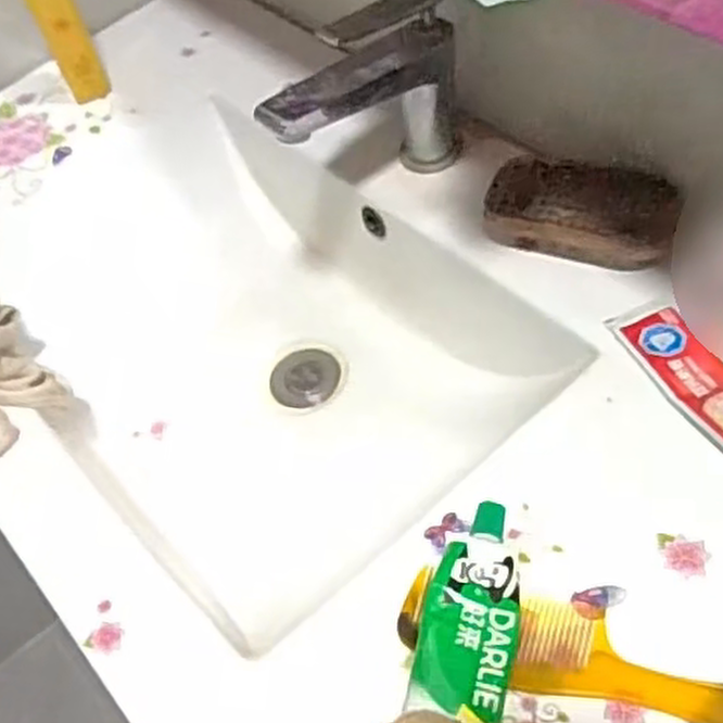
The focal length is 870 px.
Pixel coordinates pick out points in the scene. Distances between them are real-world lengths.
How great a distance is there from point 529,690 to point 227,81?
60.4cm

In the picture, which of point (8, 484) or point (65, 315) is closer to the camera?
point (8, 484)

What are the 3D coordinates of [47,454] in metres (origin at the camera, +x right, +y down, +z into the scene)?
(-0.211, 0.062, 0.577)

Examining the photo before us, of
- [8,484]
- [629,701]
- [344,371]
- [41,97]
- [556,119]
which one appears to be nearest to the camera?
[629,701]

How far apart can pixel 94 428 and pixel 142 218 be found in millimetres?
195

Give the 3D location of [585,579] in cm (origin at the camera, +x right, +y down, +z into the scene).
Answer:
(12.0, 11.7, 46.2)

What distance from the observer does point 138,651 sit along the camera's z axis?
1.582 feet

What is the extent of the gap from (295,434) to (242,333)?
107mm

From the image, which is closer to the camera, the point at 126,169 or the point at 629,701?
the point at 629,701

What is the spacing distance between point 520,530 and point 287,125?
0.30m

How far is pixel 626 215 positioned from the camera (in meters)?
0.56

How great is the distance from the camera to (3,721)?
1261 mm

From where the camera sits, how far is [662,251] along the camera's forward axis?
1.811 feet

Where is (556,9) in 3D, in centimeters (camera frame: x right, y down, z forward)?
(13.1, -23.7, 59.7)

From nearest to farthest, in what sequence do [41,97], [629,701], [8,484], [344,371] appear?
[629,701]
[8,484]
[344,371]
[41,97]

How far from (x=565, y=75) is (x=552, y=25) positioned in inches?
1.34

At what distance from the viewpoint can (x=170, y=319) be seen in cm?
77.0

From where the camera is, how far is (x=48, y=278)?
0.76 metres

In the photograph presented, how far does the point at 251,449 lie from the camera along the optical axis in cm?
72.9

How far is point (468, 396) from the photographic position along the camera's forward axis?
0.69 metres

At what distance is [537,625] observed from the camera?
44.9 cm

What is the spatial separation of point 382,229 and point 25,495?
0.33m

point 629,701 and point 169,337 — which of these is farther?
point 169,337
